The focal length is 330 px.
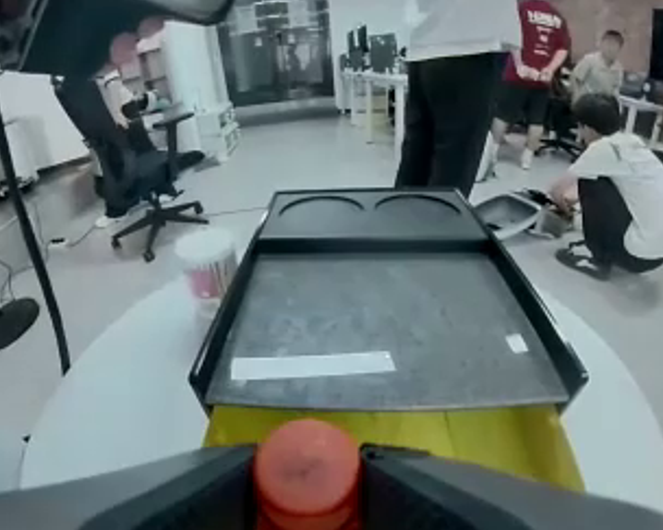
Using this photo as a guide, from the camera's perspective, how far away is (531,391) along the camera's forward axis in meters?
0.156

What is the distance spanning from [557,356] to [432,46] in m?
1.055

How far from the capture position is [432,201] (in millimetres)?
330

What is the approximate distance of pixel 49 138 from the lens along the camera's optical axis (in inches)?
116.82

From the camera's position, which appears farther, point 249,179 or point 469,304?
point 249,179

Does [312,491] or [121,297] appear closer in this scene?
[312,491]

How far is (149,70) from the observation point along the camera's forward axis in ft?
9.240

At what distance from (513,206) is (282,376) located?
81.95 inches

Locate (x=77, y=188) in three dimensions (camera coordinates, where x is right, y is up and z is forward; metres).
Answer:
(-2.323, 0.736, 2.505)

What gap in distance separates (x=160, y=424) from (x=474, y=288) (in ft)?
0.849

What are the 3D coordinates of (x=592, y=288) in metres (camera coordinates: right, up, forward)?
(1.244, -0.101, 1.357)

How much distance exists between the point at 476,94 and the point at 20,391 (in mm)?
2045

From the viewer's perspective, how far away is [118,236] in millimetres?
1914

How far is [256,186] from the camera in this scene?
8.980 feet

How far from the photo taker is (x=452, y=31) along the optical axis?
0.847m

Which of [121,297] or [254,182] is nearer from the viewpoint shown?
[121,297]

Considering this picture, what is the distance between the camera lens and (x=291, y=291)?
23.7cm

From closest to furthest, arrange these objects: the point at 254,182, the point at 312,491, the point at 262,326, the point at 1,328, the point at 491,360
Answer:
the point at 312,491
the point at 491,360
the point at 262,326
the point at 1,328
the point at 254,182

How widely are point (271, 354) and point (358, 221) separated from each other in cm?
15.5

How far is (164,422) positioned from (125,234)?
6.996ft

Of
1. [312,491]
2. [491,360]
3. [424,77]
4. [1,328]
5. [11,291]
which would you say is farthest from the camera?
[11,291]

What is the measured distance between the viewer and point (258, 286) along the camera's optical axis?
24.1 cm

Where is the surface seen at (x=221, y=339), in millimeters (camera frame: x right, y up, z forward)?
(-68, -46, 192)
